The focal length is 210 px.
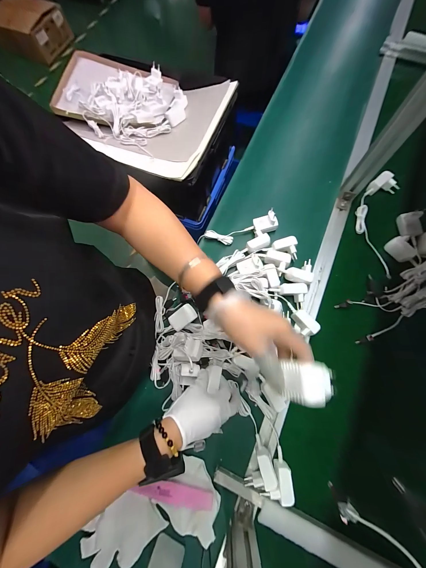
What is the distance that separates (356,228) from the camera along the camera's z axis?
1.853 ft

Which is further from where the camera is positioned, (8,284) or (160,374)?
(160,374)

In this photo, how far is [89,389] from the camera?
25.6 cm

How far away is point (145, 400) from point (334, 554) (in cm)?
43.1

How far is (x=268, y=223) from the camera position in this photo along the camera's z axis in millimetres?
560

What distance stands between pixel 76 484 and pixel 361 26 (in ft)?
5.403

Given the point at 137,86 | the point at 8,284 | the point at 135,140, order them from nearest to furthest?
1. the point at 8,284
2. the point at 135,140
3. the point at 137,86

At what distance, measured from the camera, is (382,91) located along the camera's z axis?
2.816 feet

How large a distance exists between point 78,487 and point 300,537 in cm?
39.3

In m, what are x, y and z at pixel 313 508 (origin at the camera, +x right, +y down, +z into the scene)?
(0.194, 0.432, 0.408)

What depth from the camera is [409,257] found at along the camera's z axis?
0.509 meters

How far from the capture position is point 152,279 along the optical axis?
549mm

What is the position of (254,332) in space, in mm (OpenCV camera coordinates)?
(49, 57, 250)

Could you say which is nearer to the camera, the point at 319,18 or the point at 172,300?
the point at 172,300

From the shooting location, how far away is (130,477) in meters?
0.287

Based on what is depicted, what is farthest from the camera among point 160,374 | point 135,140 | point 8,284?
point 135,140

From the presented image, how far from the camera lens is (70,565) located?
1.301 ft

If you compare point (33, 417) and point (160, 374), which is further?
point (160, 374)

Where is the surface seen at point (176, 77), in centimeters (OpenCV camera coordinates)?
(-12.9, -74.1, 76.1)

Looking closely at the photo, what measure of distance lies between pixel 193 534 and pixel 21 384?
0.456 metres

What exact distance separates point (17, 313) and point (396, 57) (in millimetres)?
1345

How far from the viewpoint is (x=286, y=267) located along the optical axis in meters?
0.515

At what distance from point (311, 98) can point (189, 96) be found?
44.3 cm
